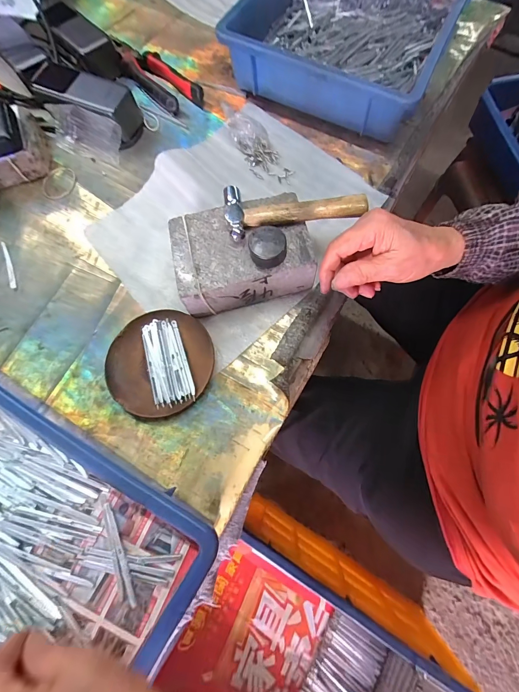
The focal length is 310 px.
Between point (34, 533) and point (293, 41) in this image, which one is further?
point (293, 41)

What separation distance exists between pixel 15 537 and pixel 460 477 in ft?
1.40

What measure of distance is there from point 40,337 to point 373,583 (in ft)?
2.63

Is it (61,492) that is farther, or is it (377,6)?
(377,6)

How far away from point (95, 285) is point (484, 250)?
0.43 metres

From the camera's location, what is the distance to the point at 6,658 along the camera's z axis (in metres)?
0.21

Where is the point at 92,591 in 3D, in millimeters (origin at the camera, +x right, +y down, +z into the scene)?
(-148, 222, 316)

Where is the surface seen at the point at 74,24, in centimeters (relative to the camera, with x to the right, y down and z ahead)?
(-27.7, -49.3, 47.8)

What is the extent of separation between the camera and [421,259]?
0.26 m

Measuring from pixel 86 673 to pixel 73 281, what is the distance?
369 mm

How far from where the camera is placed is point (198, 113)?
0.48 metres

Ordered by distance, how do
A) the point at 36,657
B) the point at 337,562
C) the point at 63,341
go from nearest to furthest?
the point at 36,657 < the point at 63,341 < the point at 337,562

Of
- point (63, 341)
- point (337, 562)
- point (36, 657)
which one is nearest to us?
point (36, 657)

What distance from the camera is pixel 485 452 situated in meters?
0.24

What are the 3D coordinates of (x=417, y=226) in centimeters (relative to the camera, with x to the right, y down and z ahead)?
(13.9, -10.5, 25.5)

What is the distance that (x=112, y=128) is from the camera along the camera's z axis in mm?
433

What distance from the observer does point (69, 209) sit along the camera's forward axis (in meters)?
0.44

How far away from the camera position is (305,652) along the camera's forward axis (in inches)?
20.19

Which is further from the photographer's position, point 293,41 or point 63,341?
point 293,41

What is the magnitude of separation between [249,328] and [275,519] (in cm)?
55.0

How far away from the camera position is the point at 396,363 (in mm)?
862

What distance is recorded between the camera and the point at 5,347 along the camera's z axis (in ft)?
1.30

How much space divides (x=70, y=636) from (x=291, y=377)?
0.30 metres
